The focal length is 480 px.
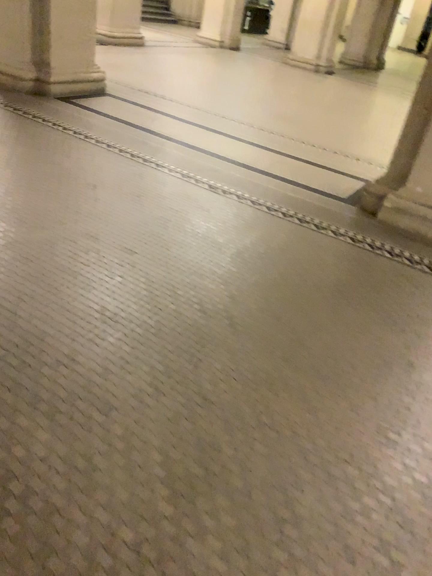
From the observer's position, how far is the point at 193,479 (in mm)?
1385

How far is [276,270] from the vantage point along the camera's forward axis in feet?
8.39

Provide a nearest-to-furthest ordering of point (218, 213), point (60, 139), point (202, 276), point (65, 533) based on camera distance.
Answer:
1. point (65, 533)
2. point (202, 276)
3. point (218, 213)
4. point (60, 139)

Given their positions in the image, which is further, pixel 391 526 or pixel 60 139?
pixel 60 139

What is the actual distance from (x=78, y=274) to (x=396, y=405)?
1.45 meters

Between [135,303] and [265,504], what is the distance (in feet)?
3.36

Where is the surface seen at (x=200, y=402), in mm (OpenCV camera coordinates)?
(-52, 417, 1647)

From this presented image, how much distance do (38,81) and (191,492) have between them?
4791mm

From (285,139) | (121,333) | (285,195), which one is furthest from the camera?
(285,139)

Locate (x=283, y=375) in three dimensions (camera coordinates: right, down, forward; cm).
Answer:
(26, 36, 184)

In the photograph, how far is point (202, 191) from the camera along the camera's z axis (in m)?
3.35

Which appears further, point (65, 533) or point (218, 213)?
point (218, 213)

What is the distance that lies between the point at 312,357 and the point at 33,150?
2.64 metres

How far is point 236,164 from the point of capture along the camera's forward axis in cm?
399

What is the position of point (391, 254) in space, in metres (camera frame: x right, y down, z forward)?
(1.11, -0.17, 3.01)

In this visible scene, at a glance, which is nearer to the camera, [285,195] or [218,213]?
[218,213]

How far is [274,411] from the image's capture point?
1.67 metres

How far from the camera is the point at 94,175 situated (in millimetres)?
3248

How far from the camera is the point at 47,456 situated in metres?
1.36

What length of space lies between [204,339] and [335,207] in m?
2.01

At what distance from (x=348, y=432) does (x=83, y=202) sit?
1999 millimetres

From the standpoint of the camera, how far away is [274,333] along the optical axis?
6.78 ft

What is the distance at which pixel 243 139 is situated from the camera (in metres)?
4.70
